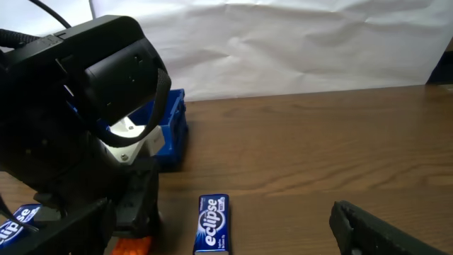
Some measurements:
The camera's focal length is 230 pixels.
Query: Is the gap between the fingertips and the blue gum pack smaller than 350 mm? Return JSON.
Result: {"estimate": true}
